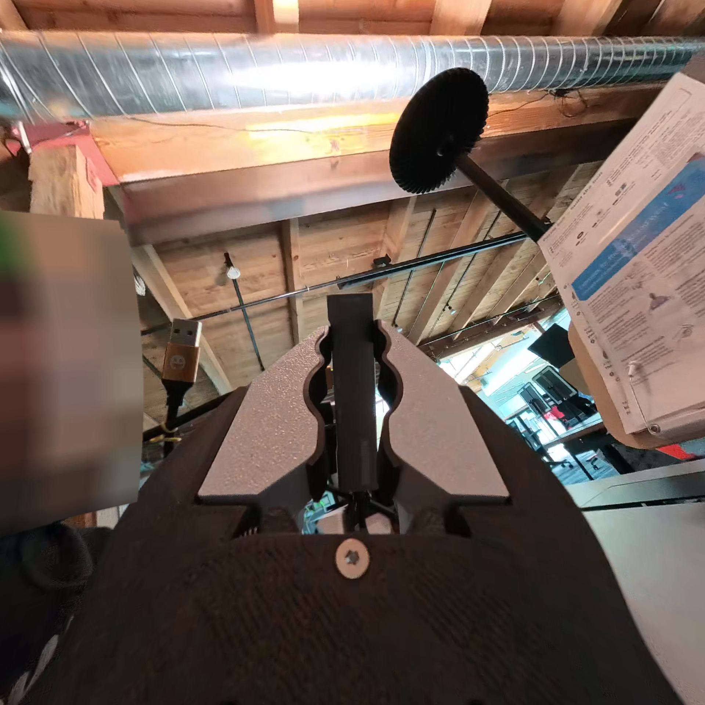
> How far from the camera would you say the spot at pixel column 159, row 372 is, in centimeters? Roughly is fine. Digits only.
385
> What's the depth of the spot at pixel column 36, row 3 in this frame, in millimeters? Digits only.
1395
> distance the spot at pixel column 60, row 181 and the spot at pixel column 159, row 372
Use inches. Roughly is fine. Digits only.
119
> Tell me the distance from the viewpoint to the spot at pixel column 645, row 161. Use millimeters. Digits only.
435
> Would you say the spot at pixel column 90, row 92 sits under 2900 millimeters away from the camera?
yes
